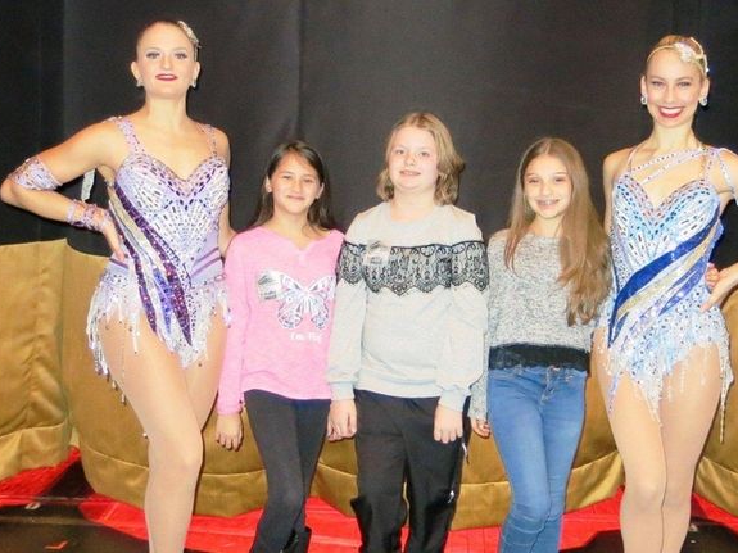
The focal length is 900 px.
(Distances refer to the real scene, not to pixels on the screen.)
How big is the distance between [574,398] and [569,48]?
1.52 meters

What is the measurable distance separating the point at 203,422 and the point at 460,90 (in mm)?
1601

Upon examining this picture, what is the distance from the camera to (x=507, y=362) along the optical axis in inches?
106

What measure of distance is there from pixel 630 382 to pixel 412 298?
2.22 feet

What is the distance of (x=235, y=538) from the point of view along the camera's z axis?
348 cm

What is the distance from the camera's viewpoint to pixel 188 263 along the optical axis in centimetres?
276

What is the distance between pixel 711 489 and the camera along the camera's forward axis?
3.84 metres

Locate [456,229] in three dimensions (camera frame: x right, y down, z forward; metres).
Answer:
(0.26, -0.14, 2.73)

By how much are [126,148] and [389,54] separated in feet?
3.85

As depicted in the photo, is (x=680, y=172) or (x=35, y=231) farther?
(x=35, y=231)

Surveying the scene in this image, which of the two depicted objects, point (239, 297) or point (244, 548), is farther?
point (244, 548)

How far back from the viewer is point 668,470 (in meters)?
2.68

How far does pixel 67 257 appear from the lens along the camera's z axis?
12.7 feet

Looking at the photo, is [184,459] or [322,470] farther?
[322,470]

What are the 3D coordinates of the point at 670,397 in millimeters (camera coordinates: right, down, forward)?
(872, 349, 2629)

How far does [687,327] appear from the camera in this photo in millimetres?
2641

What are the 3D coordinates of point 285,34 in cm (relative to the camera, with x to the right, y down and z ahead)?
(-32, -94, 350)

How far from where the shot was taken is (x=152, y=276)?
2.70 m

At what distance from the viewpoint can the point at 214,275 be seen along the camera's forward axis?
9.45 feet

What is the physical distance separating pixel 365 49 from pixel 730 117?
1.54 metres

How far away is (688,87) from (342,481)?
198 centimetres
